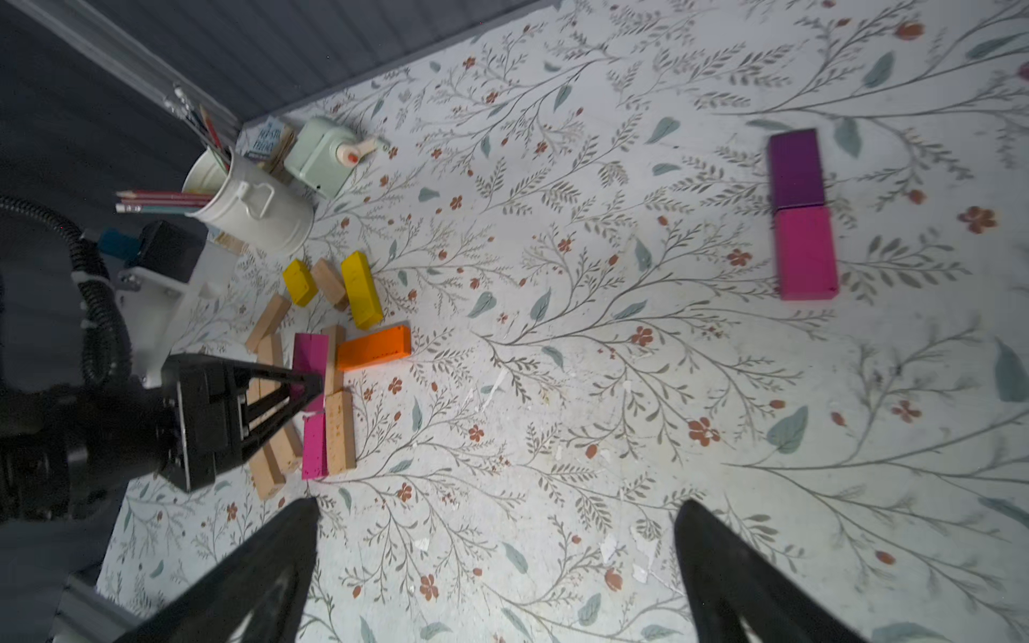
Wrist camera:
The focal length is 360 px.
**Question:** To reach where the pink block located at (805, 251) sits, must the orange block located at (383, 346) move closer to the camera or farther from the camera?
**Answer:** Closer

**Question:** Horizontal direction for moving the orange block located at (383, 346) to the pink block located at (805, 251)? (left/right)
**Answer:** Right

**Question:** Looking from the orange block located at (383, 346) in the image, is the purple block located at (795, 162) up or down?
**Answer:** Up

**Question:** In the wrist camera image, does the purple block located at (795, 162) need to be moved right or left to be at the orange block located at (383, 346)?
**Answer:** Left

